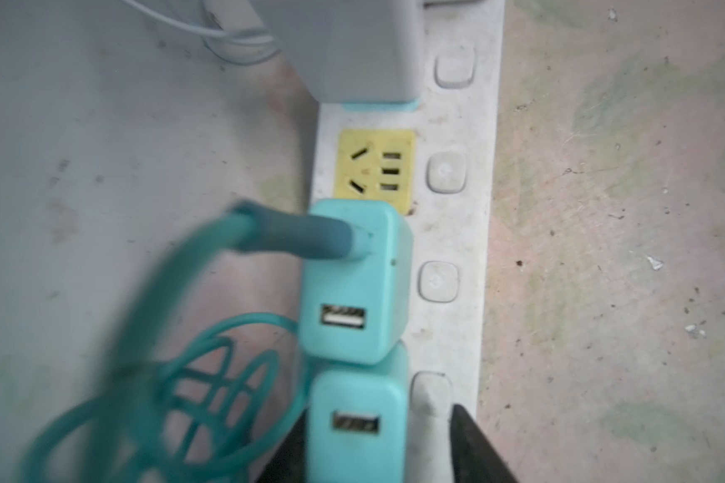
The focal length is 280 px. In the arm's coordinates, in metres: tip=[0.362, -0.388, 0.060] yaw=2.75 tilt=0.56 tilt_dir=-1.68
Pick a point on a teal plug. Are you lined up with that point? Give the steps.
Teal plug: pixel (355, 445)
Going straight down, the gripper lands at: (384, 409)
Error right in the image ≈ -0.003 m
Error up in the image ≈ 0.003 m
Image right, in the arm's axes = (cos(yaw), sin(yaw)) = (cos(2.75), sin(2.75)) = (-0.924, 0.382)
Image up, in the arm's axes = (-sin(yaw), cos(yaw)) = (-0.382, -0.924)
Move = error right · image right + error up · image up = -0.003 · (-0.924, 0.382) + 0.003 · (-0.382, -0.924) = (0.002, -0.004) m
Goal = tip + move = (0.362, -0.388) + (0.002, -0.004) = (0.364, -0.392) m
Length of the move = √(0.002² + (-0.004)²) = 0.004 m
Lined up (within 0.02 m)? 0.004 < 0.02, so yes
